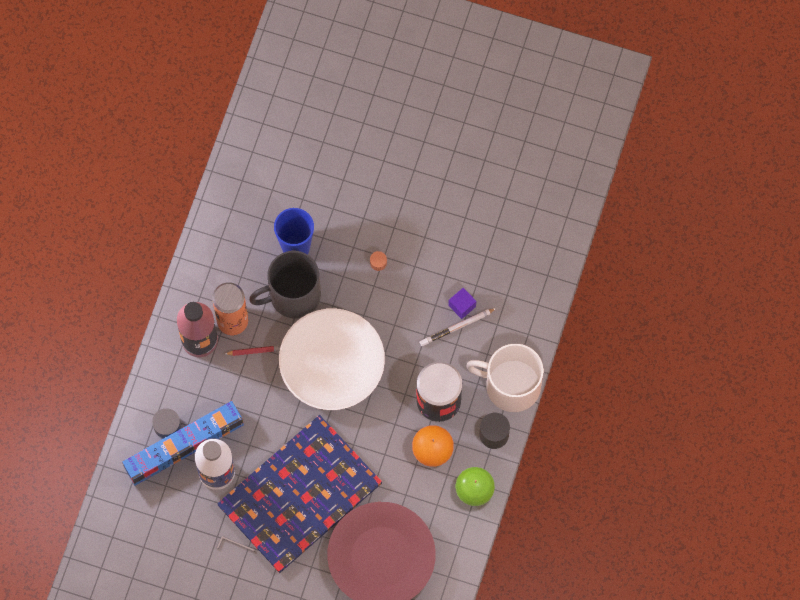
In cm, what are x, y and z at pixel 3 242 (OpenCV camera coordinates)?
(-75.0, -10.9, 594.3)

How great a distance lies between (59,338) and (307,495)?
0.91m

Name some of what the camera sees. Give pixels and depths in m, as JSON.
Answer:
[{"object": "box", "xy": [182, 443], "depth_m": 5.158}, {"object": "bottle", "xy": [214, 464], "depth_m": 5.064}]

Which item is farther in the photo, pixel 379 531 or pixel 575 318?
pixel 575 318

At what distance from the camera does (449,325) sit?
5261mm

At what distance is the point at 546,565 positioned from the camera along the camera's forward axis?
226.63 inches

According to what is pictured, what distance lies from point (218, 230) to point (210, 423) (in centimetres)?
35.1

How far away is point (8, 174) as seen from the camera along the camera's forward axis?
598.4 cm

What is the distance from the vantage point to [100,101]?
19.778 feet

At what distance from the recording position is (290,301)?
5.17 meters

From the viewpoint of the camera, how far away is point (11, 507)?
227.95 inches

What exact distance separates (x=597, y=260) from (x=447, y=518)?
93.1 centimetres

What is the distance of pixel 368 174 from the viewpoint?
534.1 centimetres

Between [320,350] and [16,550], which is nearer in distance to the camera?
[320,350]

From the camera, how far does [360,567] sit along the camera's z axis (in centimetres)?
513.3

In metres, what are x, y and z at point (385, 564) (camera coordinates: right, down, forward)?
(-0.024, 0.432, 5.135)

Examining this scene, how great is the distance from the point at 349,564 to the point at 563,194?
0.74 metres
